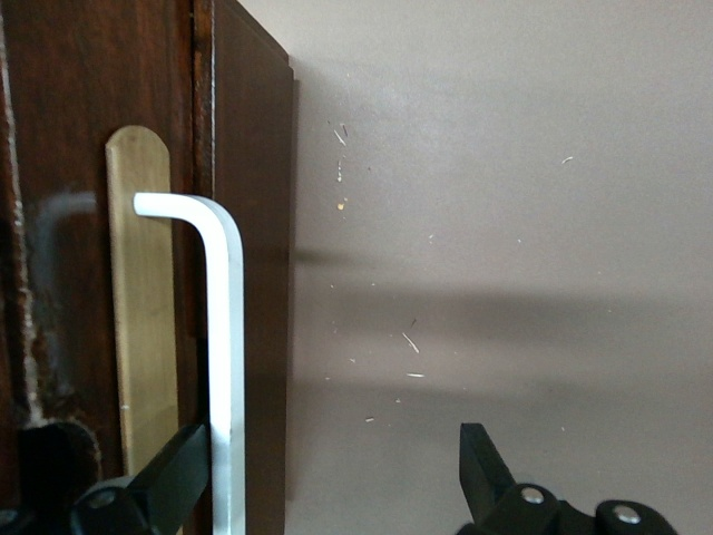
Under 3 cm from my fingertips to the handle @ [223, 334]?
No.
